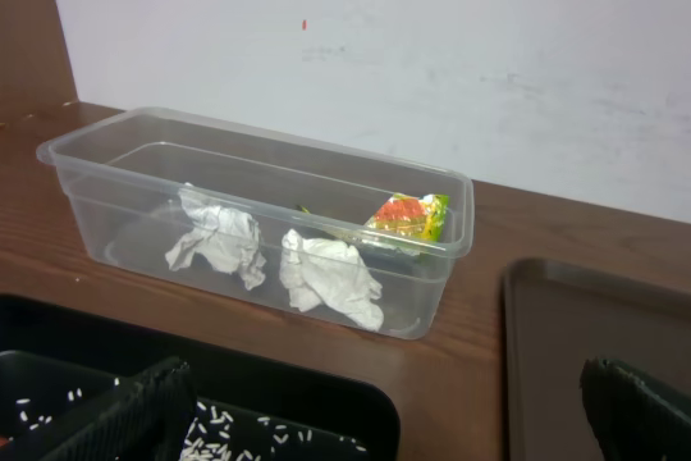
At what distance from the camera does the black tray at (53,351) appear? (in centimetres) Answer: Maybe 25.8 centimetres.
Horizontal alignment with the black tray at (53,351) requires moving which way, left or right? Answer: Left, that's it.
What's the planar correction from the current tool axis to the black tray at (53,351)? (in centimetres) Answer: Move 20.9 centimetres left and 10.9 centimetres down.
